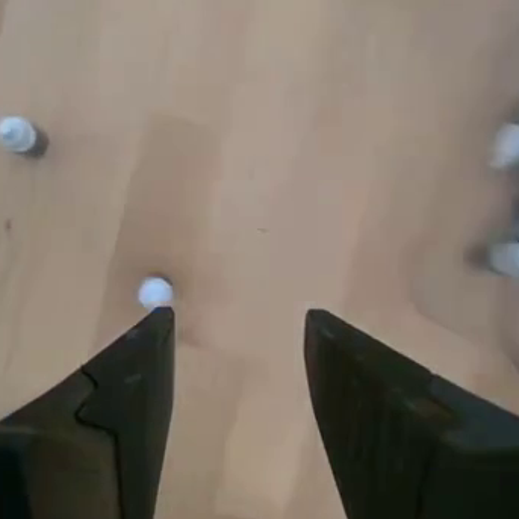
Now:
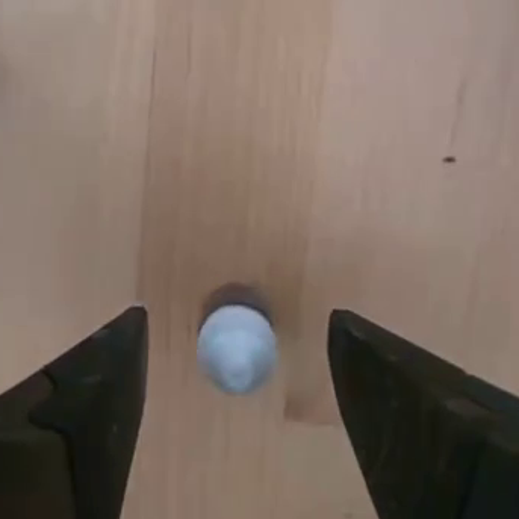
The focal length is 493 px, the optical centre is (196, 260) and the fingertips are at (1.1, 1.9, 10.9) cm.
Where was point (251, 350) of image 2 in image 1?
[163, 302]
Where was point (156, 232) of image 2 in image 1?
[124, 240]
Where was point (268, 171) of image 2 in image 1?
[181, 220]
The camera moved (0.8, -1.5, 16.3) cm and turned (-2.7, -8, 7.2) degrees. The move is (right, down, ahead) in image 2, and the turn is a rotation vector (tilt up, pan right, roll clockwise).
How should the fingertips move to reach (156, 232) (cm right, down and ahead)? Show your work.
Match in image 1: (124, 240)
Lens distortion: small
With the camera's turn undone = (124, 240) rotated by (2.7, 8, -7.2) degrees = (190, 222)
Shift in x = 190 − 156 = 34 px
Pixels from centre = 190 − 196 = -6 px
Depth = (focal length × move right − pixels from centre × move ahead) / shift = (493 × 0.8 − (-6) × 16.3) / 34 = (394.4 − (-97.8)) / 34 = 492.2 / 34 = 14.5 cm
Right of the camera = (x − centre x) × depth / focal length = (156 − 196) × 14.5 / 493 = -1.2 cm
Down from the camera = (y − centre y) × depth / focal length = (232 − 260) × 14.5 / 493 = -0.8 cm
From the fingertips = (right, down, depth) − fingertips = (-1.2, -0.8, 14.5) − (1.1, 1.9, 10.9) = (-2.3, -2.7, 3.6) cm
Would the fingertips close on that exact spot? no
